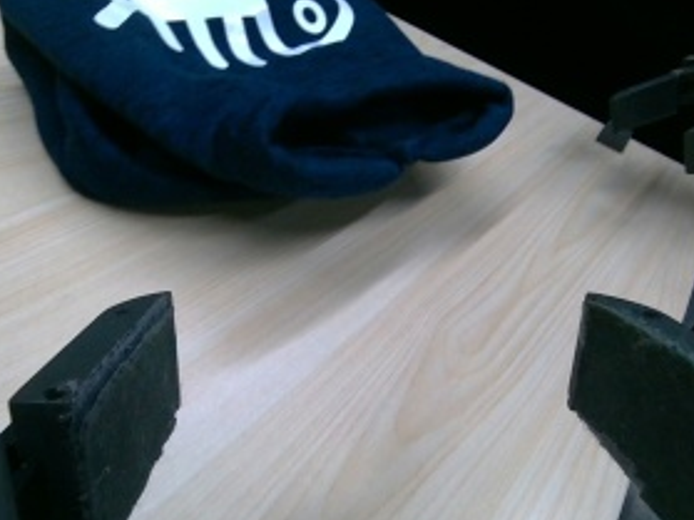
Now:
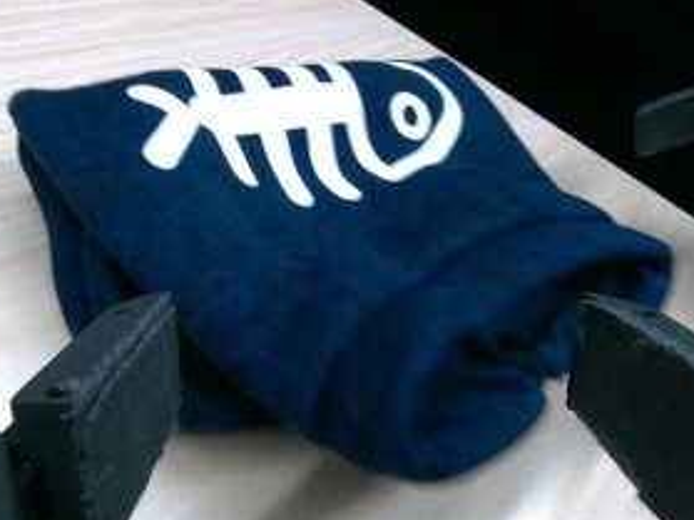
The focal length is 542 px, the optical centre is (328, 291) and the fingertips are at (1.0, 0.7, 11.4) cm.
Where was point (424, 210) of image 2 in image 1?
[311, 64]
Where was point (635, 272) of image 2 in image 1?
[484, 107]
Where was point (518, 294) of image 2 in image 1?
[368, 94]
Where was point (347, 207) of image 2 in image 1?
[254, 70]
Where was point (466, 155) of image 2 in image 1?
[354, 42]
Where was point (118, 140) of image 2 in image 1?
[75, 12]
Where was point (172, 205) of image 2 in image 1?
[116, 45]
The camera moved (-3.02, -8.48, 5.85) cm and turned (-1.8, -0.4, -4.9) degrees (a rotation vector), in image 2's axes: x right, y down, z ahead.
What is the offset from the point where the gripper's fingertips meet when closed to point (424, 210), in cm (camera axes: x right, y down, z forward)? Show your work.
Same point in image 1: (311, 64)
Lens distortion: small
Corrected for the turn = (311, 64) rotated by (1.8, 0.4, 4.9) degrees = (335, 43)
Disparity in y = 43 - 210 = -167 px
Pixels from centre = 43 - 291 = -248 px
Depth = (focal length * move down - pixels from centre * move ahead) / disparity = (542 * (-8.48) - (-248) * 5.85) / (-167) = (-4596.16 - (-1450.8)) / (-167) = -3145.36 / (-167) = 18.8 cm
Right of the camera = (x - centre x) * depth / focal length = (424 - 328) * 18.8 / 542 = 3.3 cm
Down from the camera = (y - centre y) * depth / focal length = (210 - 291) * 18.8 / 542 = -2.8 cm
From the fingertips = (right, down, depth) - fingertips = (3.3, -2.8, 18.8) - (1.0, 0.7, 11.4) = (2.3, -3.5, 7.4) cm
Between the fingers? no
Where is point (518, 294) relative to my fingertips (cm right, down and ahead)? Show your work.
Same point in image 1: (368, 94)
Lens distortion: small
Corrected for the turn = (368, 94) rotated by (1.8, 0.4, 4.9) degrees = (390, 79)
Disparity in y = 79 - 294 = -215 px
Pixels from centre = 79 - 291 = -212 px
Depth = (focal length * move down - pixels from centre * move ahead) / disparity = (542 * (-8.48) - (-212) * 5.85) / (-215) = (-4596.16 - (-1240.2)) / (-215) = -3355.96 / (-215) = 15.6 cm
Right of the camera = (x - centre x) * depth / focal length = (518 - 328) * 15.6 / 542 = 5.5 cm
Down from the camera = (y - centre y) * depth / focal length = (294 - 291) * 15.6 / 542 = 0.1 cm
From the fingertips = (right, down, depth) - fingertips = (5.5, 0.1, 15.6) - (1.0, 0.7, 11.4) = (4.5, -0.6, 4.2) cm
Between the fingers? no
